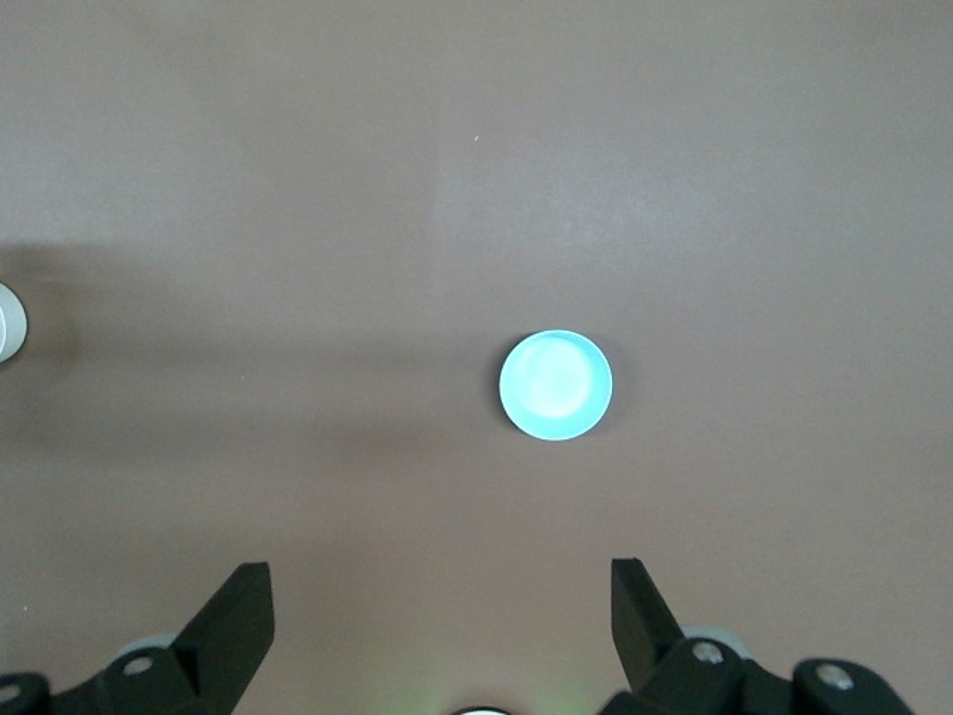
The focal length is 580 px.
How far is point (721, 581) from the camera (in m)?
0.691
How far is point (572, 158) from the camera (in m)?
0.621
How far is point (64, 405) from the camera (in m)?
0.677
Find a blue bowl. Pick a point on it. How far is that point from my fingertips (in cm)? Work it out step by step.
Where the fingertips would meet: pixel (442, 569), depth ≈ 16.4 cm
Blue bowl: pixel (557, 386), depth ≈ 65.1 cm
Ahead = object depth - fingertip depth = 65.1 - 16.4 = 48.7 cm
Right of the fingertips ≈ 9.8 cm
Down from the fingertips ≈ -3.0 cm
Straight-line distance = √(ahead² + right² + down²) = √(48.7² + 9.8² + (-3.0)²) = 49.8 cm
